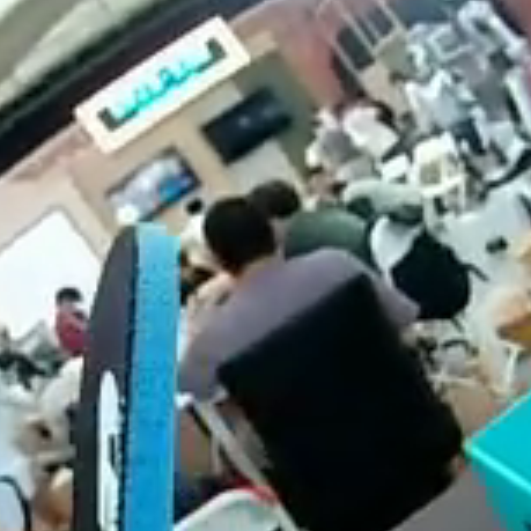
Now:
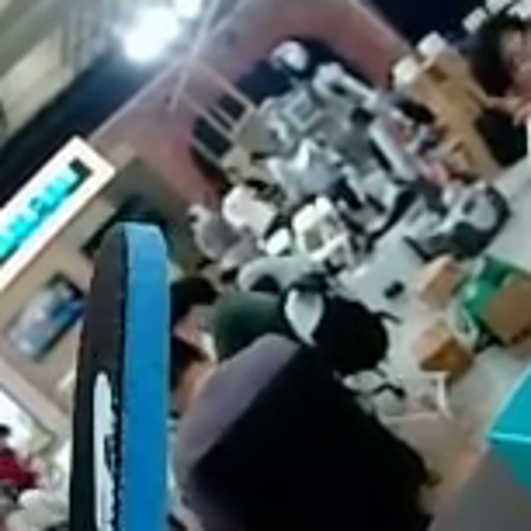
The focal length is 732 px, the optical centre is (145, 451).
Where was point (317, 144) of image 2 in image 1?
[452, 78]
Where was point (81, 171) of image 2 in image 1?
[216, 52]
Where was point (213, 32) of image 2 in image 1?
out of view
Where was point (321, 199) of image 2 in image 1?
[446, 135]
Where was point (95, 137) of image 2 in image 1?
[238, 20]
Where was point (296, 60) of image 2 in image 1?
out of view
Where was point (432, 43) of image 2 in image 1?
out of view
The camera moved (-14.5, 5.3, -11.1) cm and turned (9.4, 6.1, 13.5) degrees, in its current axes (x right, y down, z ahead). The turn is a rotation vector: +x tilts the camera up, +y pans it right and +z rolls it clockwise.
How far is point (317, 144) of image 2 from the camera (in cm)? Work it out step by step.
In image 1: (452, 78)
Lens distortion: too large to triangulate
Depth ≈ 453.5 cm
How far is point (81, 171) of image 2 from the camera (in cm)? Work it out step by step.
In image 1: (216, 52)
Lens distortion: too large to triangulate
Depth ≈ 686.0 cm
